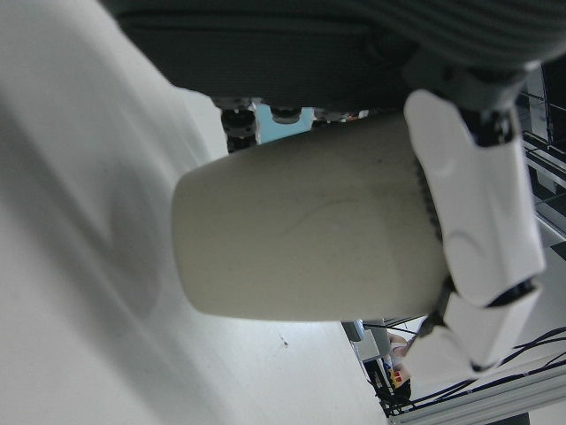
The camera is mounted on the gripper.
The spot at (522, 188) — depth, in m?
roughly 0.074 metres
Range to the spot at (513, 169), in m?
roughly 0.072 metres
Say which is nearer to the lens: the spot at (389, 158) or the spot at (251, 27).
the spot at (251, 27)
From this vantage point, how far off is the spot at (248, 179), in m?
roughly 0.118 metres
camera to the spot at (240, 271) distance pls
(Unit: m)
roughly 0.118 metres
